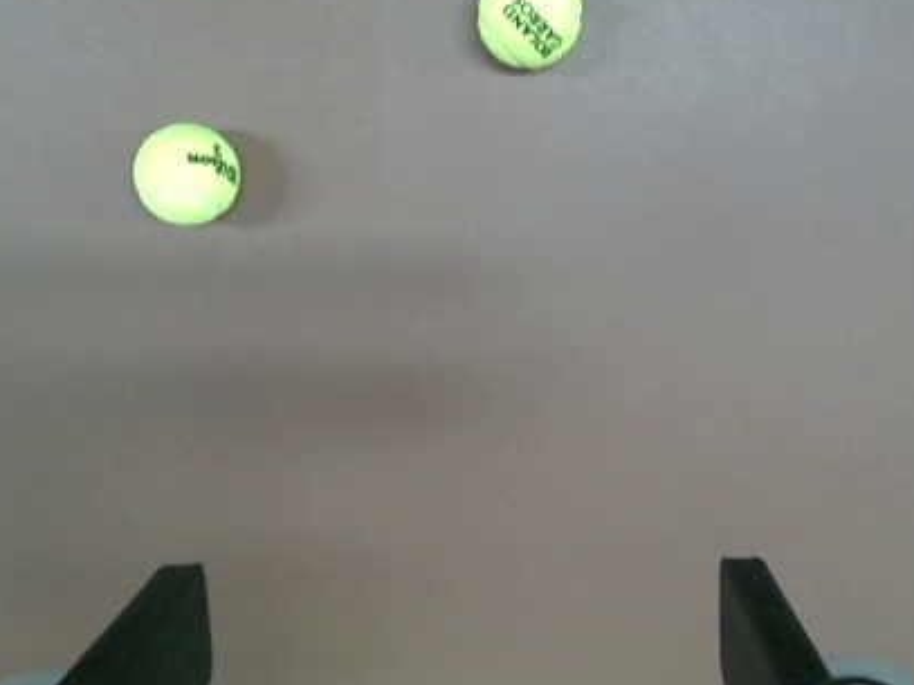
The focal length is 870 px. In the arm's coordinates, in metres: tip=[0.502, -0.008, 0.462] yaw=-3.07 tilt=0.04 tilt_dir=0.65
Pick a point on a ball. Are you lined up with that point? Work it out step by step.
Ball: at (528, 7)
Spot straight below the gripper: (521, 253)
Gap right in the picture ~ 0.008 m
Gap up in the picture ~ 0.164 m
Picture right, in the arm's axes = (cos(yaw), sin(yaw)) = (cos(-3.07), sin(-3.07)) = (-0.997, -0.072)
Picture up, in the arm's axes = (-sin(yaw), cos(yaw)) = (0.072, -0.997)
Move = gap right * picture right + gap up * picture up = 0.008 * (-0.997, -0.072) + 0.164 * (0.072, -0.997) = (0.004, -0.164) m
Goal = tip + move = (0.502, -0.008) + (0.004, -0.164) = (0.506, -0.172) m
Distance to move = sqrt(0.004**2 + (-0.164)**2) = 0.164 m
Lined up (within 0.02 m)? 0.164 >= 0.02, so no
